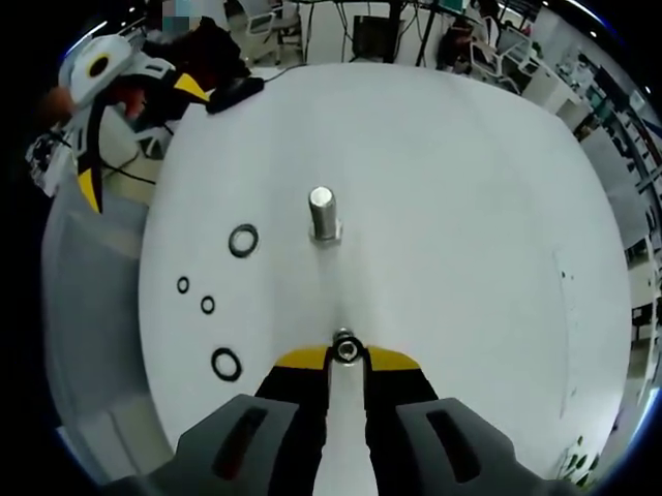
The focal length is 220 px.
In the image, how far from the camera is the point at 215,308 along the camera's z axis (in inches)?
7.25

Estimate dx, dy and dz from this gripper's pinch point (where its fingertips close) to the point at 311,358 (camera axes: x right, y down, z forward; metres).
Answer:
(-0.016, -0.015, -0.035)

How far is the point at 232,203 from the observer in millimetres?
217

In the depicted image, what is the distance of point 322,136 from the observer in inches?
9.62

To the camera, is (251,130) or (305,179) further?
(251,130)

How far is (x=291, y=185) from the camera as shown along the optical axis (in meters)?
0.222

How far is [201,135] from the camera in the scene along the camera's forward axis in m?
0.254

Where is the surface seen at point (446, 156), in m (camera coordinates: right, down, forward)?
(0.139, -0.124, 0.239)

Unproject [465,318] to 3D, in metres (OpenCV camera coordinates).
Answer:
(0.124, 0.064, 0.182)

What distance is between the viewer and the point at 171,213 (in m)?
0.215

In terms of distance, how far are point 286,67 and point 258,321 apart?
1.483 ft

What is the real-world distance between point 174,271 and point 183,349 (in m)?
0.087

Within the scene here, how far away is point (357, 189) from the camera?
221 mm

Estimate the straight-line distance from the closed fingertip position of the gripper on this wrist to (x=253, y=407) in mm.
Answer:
81

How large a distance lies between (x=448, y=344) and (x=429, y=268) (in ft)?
0.251

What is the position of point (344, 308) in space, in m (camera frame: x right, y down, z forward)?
(0.006, 0.048, 0.186)

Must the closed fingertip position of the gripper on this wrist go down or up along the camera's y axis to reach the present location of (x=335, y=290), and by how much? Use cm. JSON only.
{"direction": "up", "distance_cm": 2.8}

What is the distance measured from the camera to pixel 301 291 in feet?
0.625

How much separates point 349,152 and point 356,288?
0.155 metres

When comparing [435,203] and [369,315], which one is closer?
[369,315]

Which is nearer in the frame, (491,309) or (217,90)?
(491,309)

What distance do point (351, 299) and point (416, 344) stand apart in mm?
73

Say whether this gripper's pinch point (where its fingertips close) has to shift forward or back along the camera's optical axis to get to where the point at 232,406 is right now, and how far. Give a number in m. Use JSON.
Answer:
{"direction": "back", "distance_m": 0.075}

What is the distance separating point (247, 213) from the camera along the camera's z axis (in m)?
0.213

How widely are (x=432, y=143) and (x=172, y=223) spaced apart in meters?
0.348
